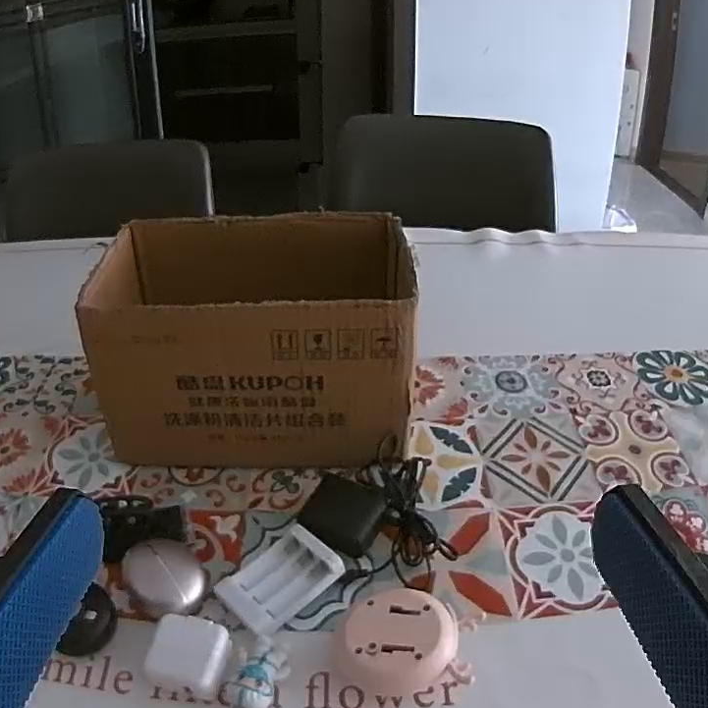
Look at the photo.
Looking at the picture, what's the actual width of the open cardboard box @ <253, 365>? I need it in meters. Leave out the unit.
0.226

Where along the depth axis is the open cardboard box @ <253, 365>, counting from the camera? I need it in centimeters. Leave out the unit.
39.6

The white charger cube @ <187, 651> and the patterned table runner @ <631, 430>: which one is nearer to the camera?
white charger cube

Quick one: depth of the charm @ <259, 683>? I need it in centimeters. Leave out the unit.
28.8

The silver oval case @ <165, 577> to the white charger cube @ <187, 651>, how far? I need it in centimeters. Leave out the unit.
5.6

